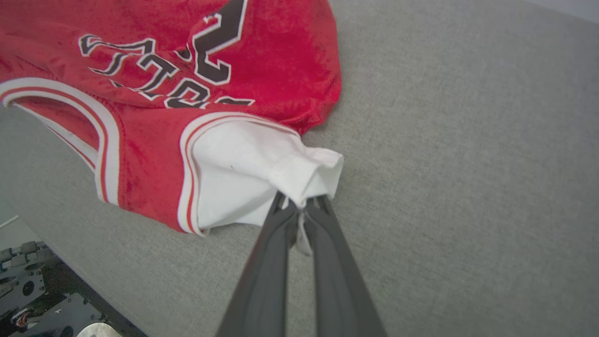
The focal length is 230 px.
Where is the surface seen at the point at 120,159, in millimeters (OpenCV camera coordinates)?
(-139, -5, 176)

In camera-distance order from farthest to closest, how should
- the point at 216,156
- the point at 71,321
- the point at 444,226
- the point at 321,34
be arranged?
the point at 71,321
the point at 321,34
the point at 444,226
the point at 216,156

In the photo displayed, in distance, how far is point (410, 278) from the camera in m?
0.155

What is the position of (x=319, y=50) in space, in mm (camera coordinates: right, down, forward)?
(17, -95, 187)

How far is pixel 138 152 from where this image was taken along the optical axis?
0.571ft

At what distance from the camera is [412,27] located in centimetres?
23.4

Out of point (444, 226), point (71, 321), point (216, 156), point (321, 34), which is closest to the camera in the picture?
point (216, 156)

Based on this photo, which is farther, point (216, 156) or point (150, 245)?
point (150, 245)

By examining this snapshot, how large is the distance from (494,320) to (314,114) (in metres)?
0.190

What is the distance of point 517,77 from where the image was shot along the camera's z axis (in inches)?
8.12

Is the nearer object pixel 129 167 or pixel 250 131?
pixel 250 131

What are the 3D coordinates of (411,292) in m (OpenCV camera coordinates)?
(0.076, 0.086, 0.153)

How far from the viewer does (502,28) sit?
0.234 metres

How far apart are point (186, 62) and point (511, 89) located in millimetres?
303

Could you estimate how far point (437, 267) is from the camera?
155 millimetres

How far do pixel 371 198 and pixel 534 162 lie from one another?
13.6 cm

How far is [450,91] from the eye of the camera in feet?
0.659

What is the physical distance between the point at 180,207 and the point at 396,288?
0.160 metres

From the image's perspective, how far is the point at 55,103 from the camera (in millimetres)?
187

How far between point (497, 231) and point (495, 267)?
1.00 inches

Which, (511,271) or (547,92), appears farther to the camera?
(547,92)

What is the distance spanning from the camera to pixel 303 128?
0.624 ft

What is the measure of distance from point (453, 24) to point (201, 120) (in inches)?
10.76
